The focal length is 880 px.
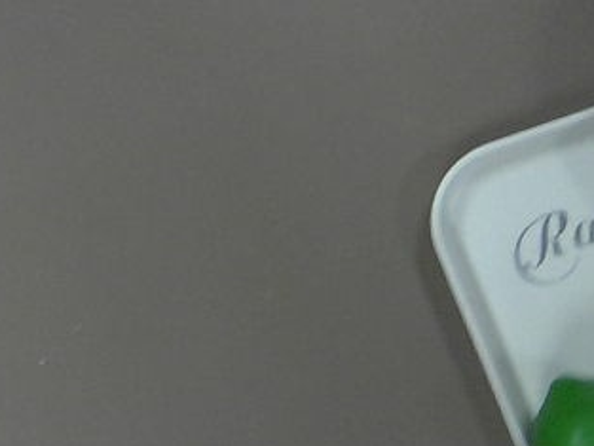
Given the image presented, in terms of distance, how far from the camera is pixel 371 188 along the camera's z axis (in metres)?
0.382

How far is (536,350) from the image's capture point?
380 millimetres

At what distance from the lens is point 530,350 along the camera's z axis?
380 mm

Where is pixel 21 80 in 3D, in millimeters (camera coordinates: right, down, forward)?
(-123, -64, 383)

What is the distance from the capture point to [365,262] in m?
0.381

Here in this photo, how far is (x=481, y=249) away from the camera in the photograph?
14.95 inches

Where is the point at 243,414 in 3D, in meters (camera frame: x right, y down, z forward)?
(-0.023, 0.080, 0.381)

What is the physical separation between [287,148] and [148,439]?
13.8cm

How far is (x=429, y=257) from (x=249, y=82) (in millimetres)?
106

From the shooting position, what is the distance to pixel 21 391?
1.254 ft

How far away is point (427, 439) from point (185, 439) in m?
0.100

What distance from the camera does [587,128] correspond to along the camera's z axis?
0.379 meters

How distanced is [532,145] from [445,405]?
11.3cm

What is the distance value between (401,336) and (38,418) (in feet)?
0.522

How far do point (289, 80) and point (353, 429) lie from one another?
14.9 cm

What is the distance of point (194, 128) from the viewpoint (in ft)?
1.255

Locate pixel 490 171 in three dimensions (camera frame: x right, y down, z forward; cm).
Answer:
(8.0, -2.2, 37.9)

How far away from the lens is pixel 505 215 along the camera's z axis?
14.96 inches
